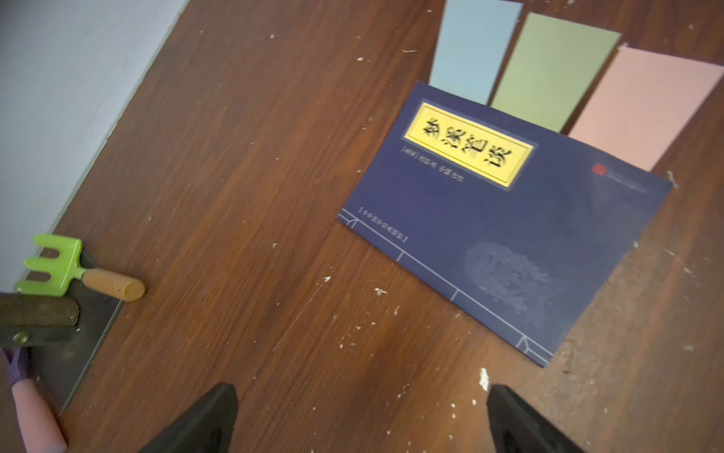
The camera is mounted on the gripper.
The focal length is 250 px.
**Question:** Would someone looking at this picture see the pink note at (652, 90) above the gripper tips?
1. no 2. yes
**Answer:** 2.

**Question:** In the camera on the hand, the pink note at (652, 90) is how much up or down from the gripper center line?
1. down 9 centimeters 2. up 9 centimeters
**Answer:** 2.

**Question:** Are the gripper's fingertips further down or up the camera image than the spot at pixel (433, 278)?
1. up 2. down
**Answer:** 2.

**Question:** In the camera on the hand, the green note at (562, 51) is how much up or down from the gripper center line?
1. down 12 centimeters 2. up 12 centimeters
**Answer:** 2.

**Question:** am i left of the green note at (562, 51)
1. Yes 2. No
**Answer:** 1.

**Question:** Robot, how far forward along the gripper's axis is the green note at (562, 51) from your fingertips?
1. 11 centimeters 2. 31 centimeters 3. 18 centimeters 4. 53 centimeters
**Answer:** 3.

